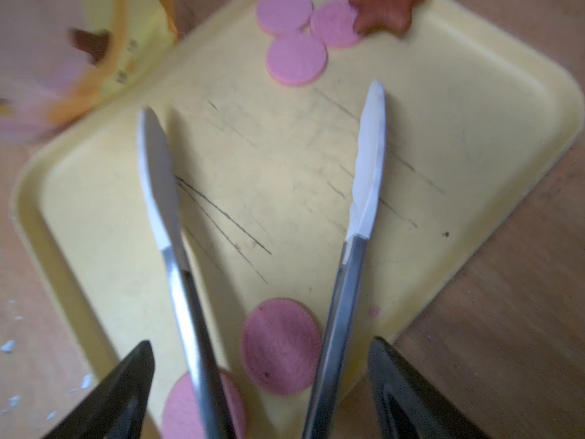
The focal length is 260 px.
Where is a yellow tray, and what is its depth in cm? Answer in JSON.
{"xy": [486, 108], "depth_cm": 16.3}
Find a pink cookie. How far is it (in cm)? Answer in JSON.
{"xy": [282, 341], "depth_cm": 13.7}
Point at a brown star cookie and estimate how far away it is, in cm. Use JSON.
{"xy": [385, 0], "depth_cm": 17.9}
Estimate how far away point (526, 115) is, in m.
0.159
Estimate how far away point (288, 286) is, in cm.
14.6
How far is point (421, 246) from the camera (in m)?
0.145
